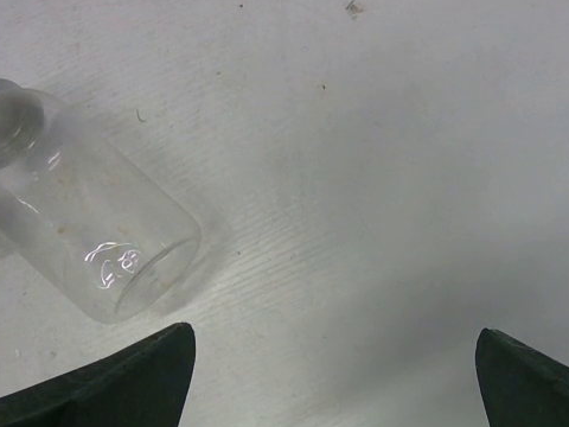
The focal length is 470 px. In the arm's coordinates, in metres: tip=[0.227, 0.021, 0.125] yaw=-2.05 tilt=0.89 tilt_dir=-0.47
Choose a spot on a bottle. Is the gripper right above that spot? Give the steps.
Bottle: pixel (88, 220)
Where the gripper would land: (342, 314)
Error right in the image ≈ -0.141 m
Error up in the image ≈ 0.052 m
Image right, in the arm's axes = (cos(yaw), sin(yaw)) = (cos(-2.05), sin(-2.05)) = (-0.461, -0.887)
Image up, in the arm's axes = (-sin(yaw), cos(yaw)) = (0.887, -0.461)
Move = error right * image right + error up * image up = -0.141 * (-0.461, -0.887) + 0.052 * (0.887, -0.461) = (0.111, 0.101) m
Target = tip + move = (0.227, 0.021) + (0.111, 0.101) = (0.338, 0.122) m
Distance to move = sqrt(0.111^2 + 0.101^2) = 0.150 m
Lined up (within 0.02 m)? 0.150 >= 0.02, so no
